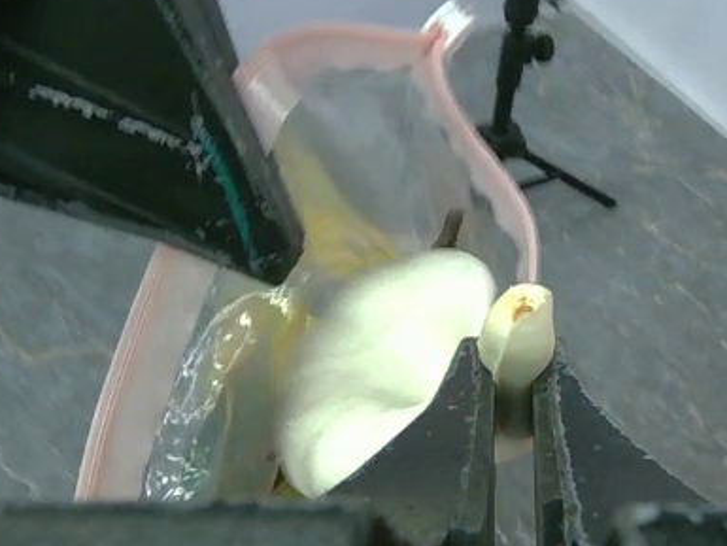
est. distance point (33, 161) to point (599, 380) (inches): 16.8
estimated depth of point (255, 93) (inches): 7.6
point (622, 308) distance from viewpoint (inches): 22.8
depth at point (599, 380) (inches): 21.1
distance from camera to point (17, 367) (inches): 21.5
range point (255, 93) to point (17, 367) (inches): 16.1
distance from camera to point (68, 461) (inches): 19.7
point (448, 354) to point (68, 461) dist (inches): 15.3
